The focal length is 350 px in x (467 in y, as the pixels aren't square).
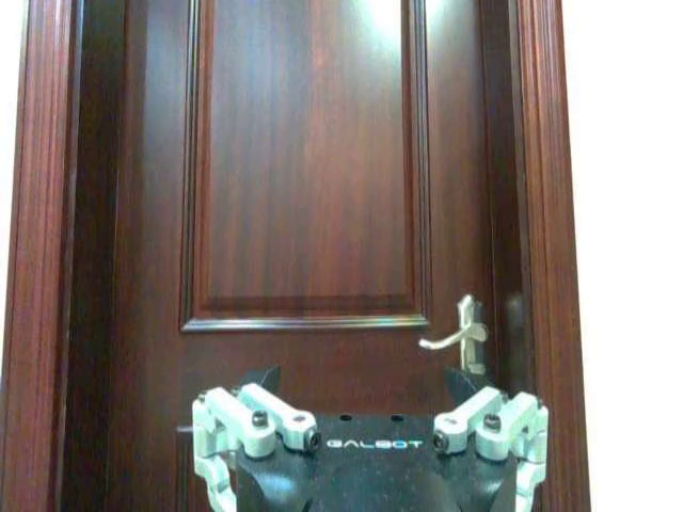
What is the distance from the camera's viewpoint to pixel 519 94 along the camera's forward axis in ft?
1.874

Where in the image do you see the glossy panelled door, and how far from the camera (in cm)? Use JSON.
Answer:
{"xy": [310, 172], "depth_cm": 65.0}

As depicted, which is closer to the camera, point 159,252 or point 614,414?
point 614,414

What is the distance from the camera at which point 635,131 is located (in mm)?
573

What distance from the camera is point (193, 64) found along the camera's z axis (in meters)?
0.658

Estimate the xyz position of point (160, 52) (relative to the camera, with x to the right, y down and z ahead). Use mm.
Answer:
(-355, -296, 656)

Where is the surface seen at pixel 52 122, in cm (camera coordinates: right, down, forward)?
(-45.1, -16.0, 52.9)

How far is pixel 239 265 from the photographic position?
2.071ft

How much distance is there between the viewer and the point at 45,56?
21.15 inches

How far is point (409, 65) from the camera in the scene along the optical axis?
67.0 cm

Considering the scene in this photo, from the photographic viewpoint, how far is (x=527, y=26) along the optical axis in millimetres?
567

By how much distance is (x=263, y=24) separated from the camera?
66.9cm

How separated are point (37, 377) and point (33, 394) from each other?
0.018 meters

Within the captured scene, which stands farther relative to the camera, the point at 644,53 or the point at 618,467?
the point at 644,53

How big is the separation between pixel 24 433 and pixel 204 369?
0.241 meters

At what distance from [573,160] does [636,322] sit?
0.712 feet

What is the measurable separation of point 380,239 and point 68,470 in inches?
21.99

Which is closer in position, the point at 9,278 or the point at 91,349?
the point at 9,278
